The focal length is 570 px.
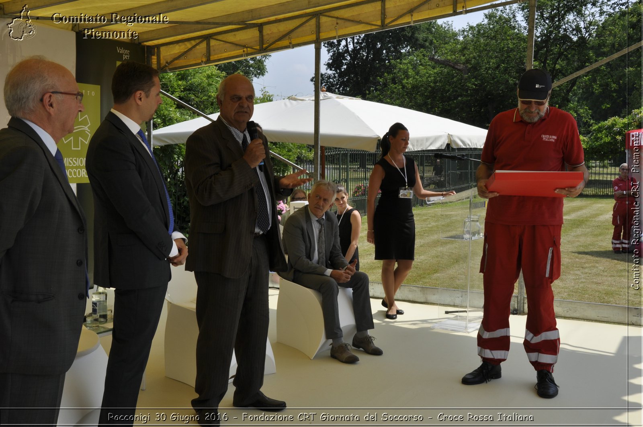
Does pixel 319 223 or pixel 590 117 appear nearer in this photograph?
pixel 319 223

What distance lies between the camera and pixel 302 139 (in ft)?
21.5

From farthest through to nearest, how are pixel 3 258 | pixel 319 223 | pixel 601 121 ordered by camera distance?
pixel 601 121 > pixel 319 223 > pixel 3 258

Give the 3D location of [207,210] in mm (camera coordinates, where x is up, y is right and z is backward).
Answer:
(14, -587, -2928)

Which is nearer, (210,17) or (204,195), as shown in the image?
(204,195)

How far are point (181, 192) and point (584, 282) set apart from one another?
9603mm

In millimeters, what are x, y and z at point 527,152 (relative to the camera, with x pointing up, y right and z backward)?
(375, 1274, -3518)

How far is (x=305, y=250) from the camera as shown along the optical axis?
14.4 feet

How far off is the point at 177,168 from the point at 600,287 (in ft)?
31.4

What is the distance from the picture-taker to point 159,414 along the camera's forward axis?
3.19 m

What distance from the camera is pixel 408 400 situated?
3420 mm

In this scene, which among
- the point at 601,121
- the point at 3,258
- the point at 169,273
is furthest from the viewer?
the point at 601,121

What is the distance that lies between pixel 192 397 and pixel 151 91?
1.91m

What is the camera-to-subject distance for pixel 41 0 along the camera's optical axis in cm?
486

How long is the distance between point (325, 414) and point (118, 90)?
2.04 meters

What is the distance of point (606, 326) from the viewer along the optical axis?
5.18m

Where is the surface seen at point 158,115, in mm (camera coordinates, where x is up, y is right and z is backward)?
(2357, -3924, -13727)

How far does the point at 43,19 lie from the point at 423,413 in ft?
16.4

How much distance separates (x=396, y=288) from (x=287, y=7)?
292 cm

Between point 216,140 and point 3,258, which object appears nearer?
point 3,258

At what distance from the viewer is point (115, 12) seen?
577cm

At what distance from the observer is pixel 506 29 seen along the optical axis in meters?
26.5

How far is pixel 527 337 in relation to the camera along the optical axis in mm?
3615
